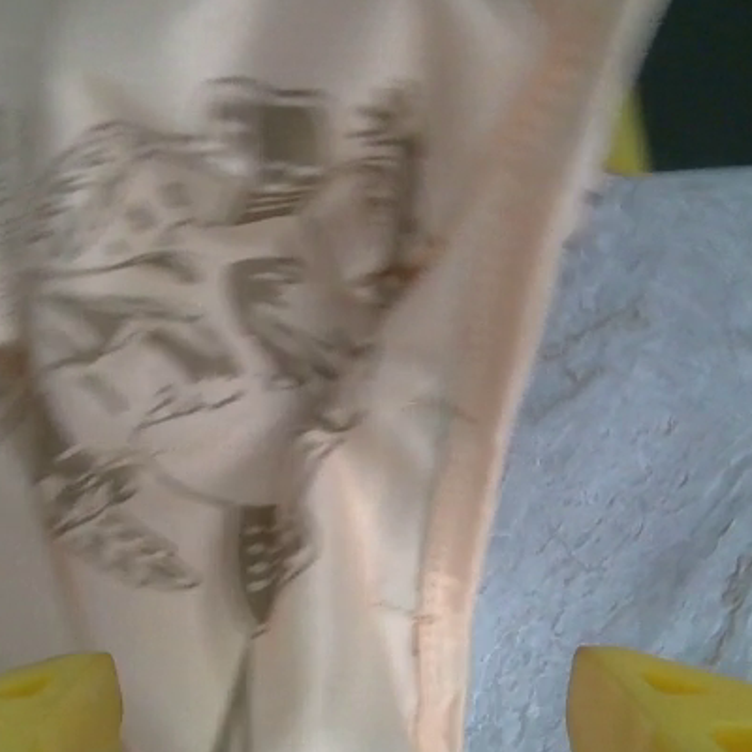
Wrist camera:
How far away along the pointing direction is the t-shirt at (228,376) from the gripper fingertips?
[a] 0.13 metres
[b] 0.07 metres
b
So if I just push forward from here, do I pass within 0.04 metres of the t-shirt at (228,376)?
[a] No
[b] Yes
b
